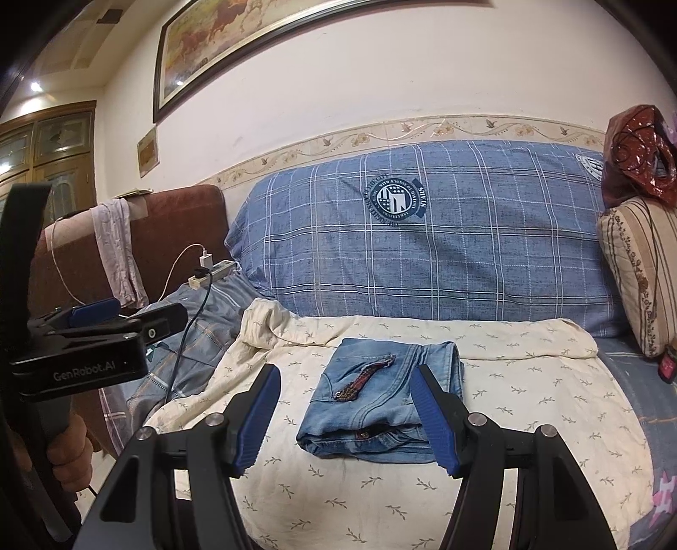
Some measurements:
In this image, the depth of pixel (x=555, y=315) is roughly 440 millimeters.
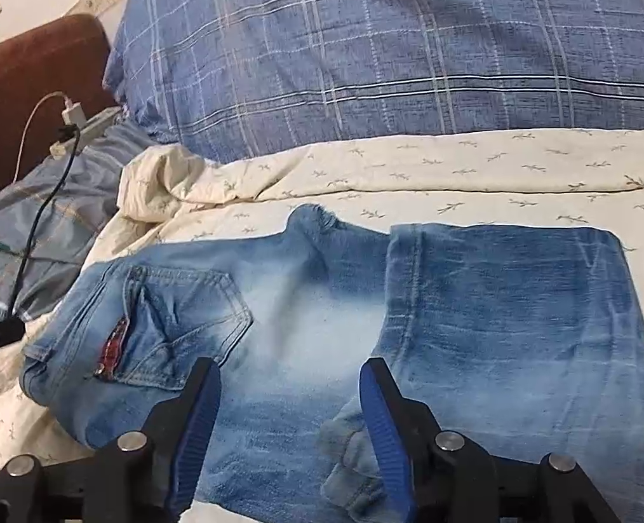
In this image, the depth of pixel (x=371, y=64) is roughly 450 millimeters.
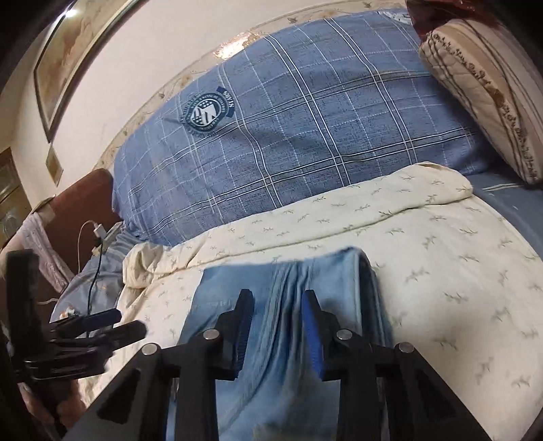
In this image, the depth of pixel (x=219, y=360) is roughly 67 millimeters.
